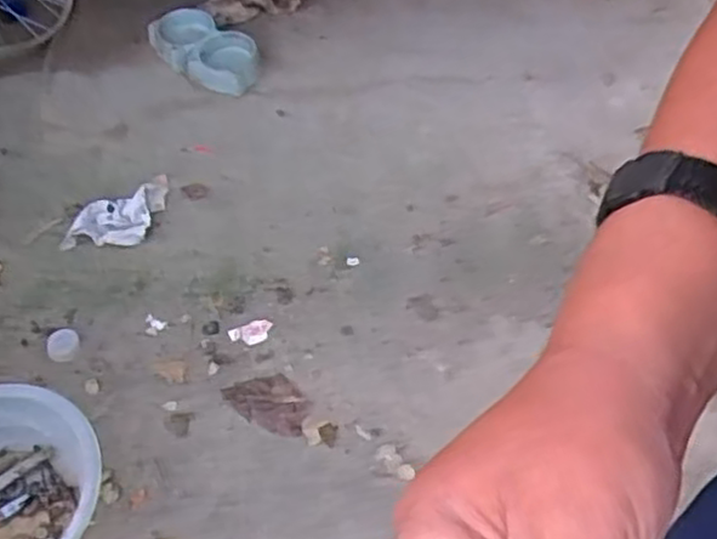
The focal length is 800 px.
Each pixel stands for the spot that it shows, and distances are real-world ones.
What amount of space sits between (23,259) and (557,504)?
56.44 inches

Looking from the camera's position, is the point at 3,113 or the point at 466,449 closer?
the point at 466,449

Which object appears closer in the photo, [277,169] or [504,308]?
[504,308]

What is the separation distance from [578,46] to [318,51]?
0.555 meters

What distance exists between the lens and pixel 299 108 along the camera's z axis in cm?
162.3

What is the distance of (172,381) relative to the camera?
4.457ft

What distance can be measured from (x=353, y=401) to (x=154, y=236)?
50.9 centimetres

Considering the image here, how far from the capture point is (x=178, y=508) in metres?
1.220

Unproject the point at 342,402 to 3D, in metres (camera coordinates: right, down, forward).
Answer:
(-0.026, 0.218, 1.329)

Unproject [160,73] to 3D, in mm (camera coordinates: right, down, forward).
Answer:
(-415, -411, 1673)

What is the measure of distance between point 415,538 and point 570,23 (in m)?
1.674

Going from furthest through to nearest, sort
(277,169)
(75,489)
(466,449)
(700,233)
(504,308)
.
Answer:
(277,169) > (504,308) > (75,489) > (700,233) > (466,449)

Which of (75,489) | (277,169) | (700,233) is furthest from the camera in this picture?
(277,169)

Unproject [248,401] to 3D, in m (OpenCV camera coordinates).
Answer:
(-0.182, 0.217, 1.331)

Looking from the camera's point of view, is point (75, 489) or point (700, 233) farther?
point (75, 489)

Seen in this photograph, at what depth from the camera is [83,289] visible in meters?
1.446

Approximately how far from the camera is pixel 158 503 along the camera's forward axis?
47.97 inches

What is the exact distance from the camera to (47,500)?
47.51 inches

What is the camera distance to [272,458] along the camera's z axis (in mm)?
1278

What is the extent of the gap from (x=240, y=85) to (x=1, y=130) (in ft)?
1.559

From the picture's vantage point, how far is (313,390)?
52.69 inches

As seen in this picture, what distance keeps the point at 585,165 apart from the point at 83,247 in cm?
98.2

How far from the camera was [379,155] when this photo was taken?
5.261ft
